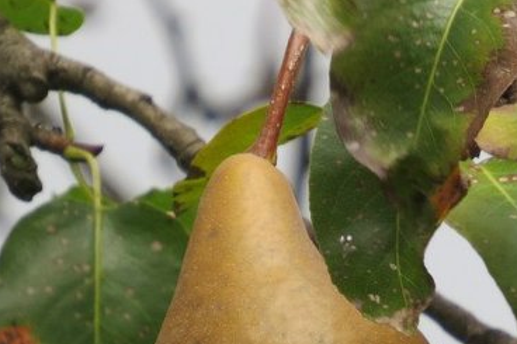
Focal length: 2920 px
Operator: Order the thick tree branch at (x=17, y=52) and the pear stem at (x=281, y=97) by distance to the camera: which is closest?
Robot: pear stem
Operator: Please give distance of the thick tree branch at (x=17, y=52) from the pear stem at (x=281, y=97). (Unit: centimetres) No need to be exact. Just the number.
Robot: 17
